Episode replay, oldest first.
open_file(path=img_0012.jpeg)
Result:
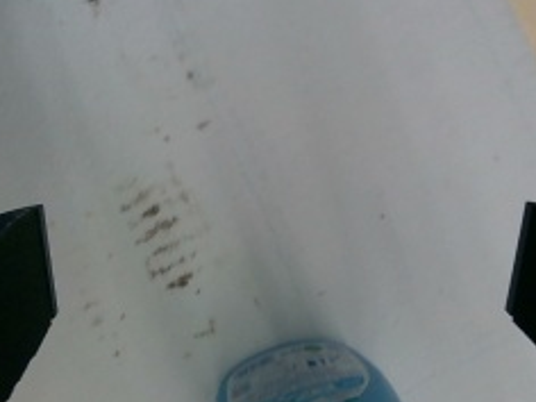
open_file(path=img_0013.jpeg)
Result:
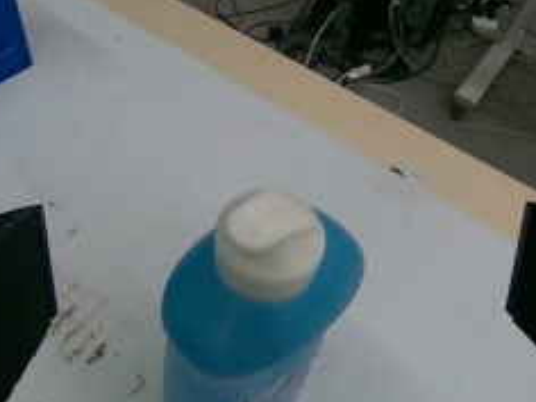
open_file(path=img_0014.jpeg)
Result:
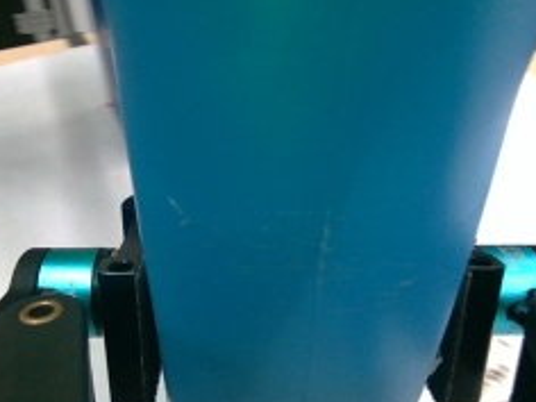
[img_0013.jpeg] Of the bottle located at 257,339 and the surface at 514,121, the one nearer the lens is the bottle located at 257,339.
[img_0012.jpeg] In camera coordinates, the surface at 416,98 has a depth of 31.9 centimeters.
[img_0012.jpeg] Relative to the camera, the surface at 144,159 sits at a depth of 29.3 centimeters.
